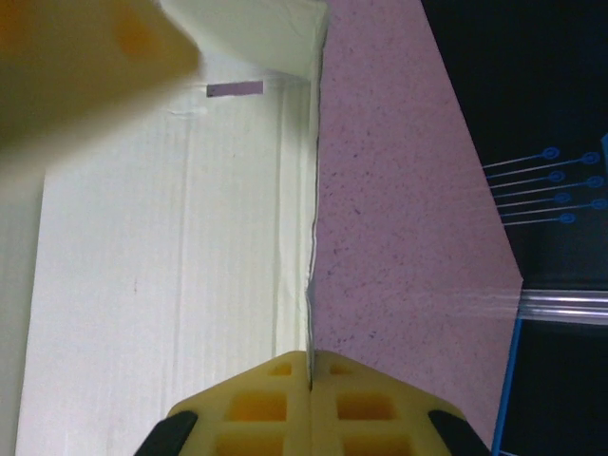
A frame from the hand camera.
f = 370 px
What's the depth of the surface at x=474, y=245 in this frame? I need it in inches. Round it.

Somewhere near 19 inches.

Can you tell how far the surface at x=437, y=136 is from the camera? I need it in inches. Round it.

Around 17 inches.

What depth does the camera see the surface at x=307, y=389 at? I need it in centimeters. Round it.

About 7 centimeters.

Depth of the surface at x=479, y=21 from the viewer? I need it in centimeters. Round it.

About 42 centimeters.

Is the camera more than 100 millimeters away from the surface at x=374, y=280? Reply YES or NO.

YES

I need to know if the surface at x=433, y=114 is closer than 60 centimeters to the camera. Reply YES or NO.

YES

